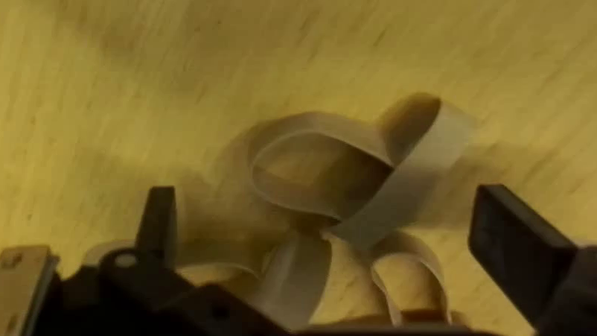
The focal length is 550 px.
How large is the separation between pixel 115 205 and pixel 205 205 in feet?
0.104

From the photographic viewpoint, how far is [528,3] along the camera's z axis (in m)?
0.149

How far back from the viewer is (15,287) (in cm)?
9.8

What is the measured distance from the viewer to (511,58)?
157mm

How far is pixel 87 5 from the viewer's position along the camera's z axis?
144 mm

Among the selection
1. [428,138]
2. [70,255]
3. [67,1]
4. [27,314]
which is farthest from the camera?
[70,255]

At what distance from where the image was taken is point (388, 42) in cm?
15.3

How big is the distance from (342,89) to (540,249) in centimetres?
6.5

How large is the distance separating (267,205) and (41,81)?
8.2cm

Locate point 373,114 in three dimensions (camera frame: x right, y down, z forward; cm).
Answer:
(2.2, -1.6, 16.5)

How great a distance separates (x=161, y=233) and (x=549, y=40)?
114 millimetres

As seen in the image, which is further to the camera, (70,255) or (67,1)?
(70,255)

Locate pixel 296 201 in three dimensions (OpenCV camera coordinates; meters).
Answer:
(-0.001, 0.011, 0.179)

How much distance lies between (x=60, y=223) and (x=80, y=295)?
3.54 inches

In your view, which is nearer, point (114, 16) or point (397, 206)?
point (114, 16)

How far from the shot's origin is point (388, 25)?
0.494 ft

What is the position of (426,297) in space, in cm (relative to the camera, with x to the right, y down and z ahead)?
(4.6, 4.7, 20.7)

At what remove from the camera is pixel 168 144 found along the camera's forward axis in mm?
170

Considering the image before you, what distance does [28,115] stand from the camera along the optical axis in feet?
0.536

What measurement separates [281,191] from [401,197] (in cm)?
3.7

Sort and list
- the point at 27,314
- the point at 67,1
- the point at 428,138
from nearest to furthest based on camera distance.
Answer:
the point at 27,314 < the point at 67,1 < the point at 428,138

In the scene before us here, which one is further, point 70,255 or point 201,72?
point 70,255

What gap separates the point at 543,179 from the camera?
0.588 feet
